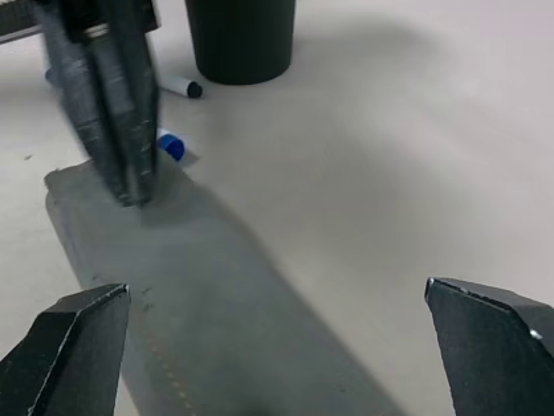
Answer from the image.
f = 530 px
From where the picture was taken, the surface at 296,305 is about 14.9 cm away.
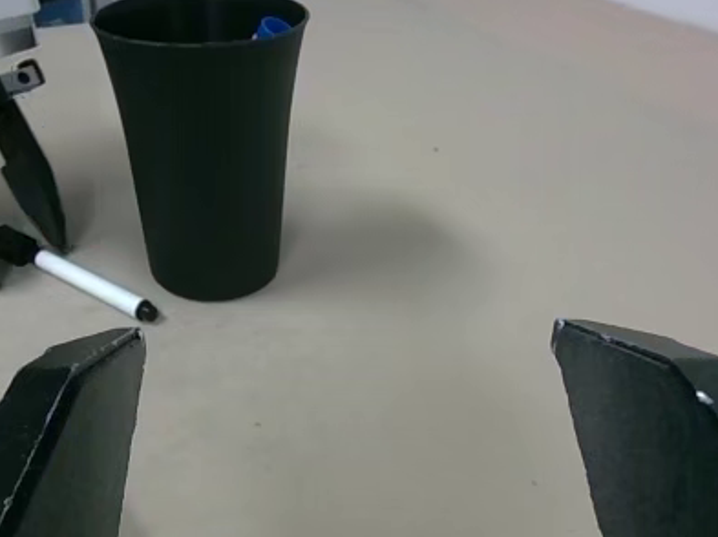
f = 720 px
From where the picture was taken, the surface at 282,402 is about 24.4 cm away.
